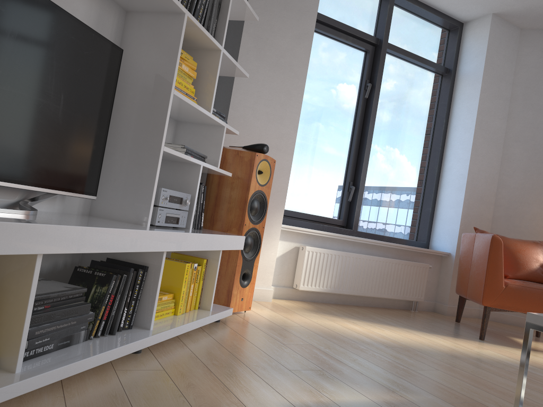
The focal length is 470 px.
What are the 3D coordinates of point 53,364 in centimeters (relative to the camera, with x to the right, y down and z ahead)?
(-65, 48, 140)

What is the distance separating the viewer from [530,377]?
2.58 metres

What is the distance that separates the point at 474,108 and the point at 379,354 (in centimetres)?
308

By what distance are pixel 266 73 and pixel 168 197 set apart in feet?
5.73

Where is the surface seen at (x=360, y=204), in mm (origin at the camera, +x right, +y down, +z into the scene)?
(838, 7, 4409)

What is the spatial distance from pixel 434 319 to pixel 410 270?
18.6 inches

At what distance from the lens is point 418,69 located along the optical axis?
15.9 ft

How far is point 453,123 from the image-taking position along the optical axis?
15.9 feet

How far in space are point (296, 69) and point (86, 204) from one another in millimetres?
2135

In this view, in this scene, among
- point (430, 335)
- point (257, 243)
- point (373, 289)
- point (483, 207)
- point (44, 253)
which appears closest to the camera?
point (44, 253)

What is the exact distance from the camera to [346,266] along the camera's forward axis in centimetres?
399

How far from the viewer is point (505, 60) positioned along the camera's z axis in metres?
4.75

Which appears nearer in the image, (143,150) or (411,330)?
(143,150)

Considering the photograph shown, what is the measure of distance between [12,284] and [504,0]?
471 centimetres

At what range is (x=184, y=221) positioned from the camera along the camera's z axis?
2316 millimetres

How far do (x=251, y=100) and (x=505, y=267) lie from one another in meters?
2.41

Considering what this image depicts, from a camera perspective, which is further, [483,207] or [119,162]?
[483,207]

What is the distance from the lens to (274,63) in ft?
11.6

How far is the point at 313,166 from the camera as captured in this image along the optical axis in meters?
4.30

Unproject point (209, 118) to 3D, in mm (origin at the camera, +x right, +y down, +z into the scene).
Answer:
(-323, -442, 2441)

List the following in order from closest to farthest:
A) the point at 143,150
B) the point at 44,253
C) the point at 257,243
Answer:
the point at 44,253 → the point at 143,150 → the point at 257,243

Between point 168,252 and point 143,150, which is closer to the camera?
point 143,150

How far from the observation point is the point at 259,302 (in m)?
3.51
